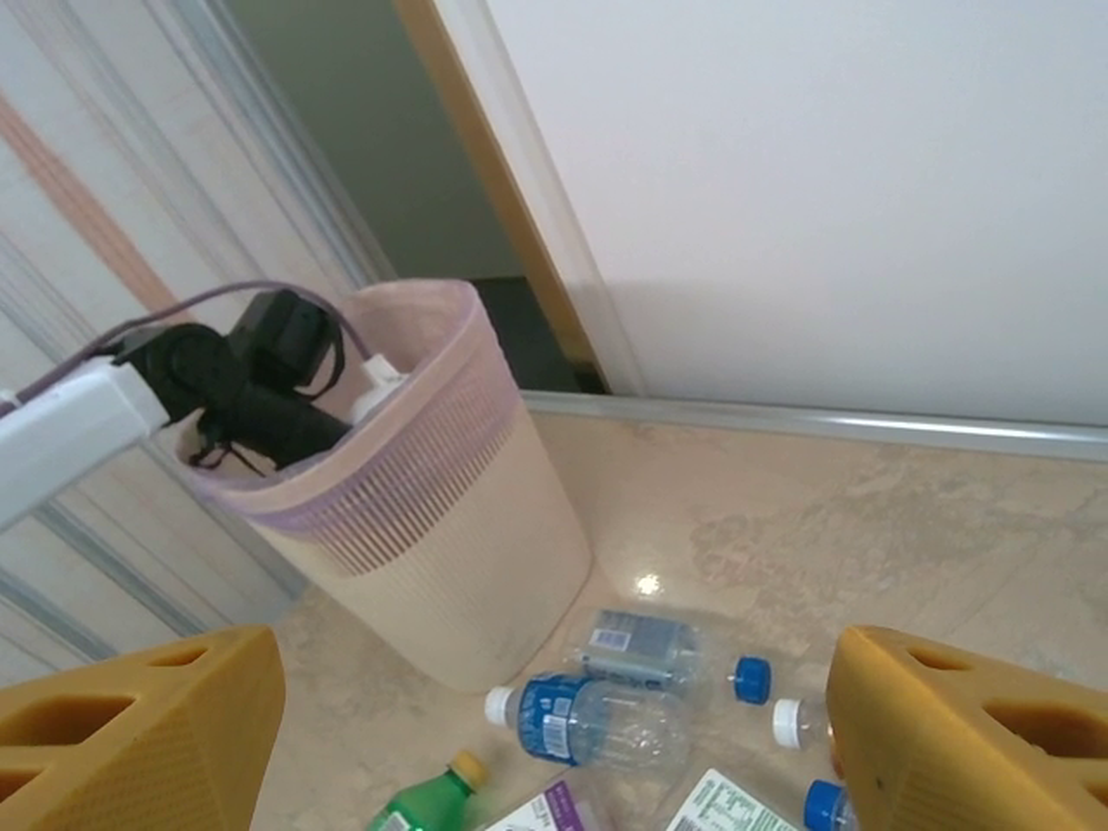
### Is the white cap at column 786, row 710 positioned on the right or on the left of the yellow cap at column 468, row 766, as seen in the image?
right

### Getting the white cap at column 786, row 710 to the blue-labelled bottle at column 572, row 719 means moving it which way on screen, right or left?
left

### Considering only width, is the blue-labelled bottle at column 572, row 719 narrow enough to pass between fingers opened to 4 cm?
no

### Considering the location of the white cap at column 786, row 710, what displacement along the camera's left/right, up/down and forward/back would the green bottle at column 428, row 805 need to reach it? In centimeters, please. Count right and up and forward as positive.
+25.0, +9.0, -4.3

